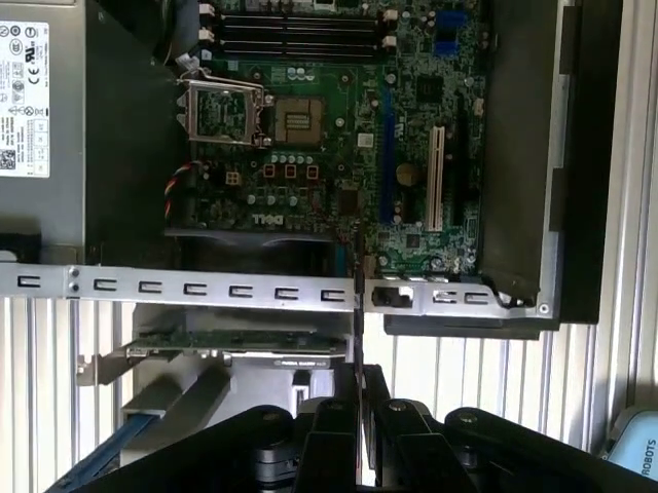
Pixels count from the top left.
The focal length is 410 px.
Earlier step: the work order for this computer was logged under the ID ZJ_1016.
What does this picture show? It shows a top-down view of a black gripper above an opened computer with its green motherboard exposed.
Guess how far the point near x=298, y=39 is from the lens. (Unit: metres) No need to be exact. 0.34 meters
Which is further into the scene, pixel x=169, y=328 or pixel x=429, y=423? pixel x=169, y=328
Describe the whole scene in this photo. An open desktop computer case is seen from above, with a green motherboard, a power supply with a white label, and a metal bar running across the case. A black gripper reaches in from the bottom edge. The case rests on a pale ridged surface, and a light blue object with lettering on it is partly visible at the lower right.
How far back from the lens is the metal bracket near x=102, y=368? (Unit: metres) No need to be exact. 0.25 meters
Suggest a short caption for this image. Robot gripper over an open desktop computer
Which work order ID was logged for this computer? The work order ID logged for this computer was ZJ_1016.
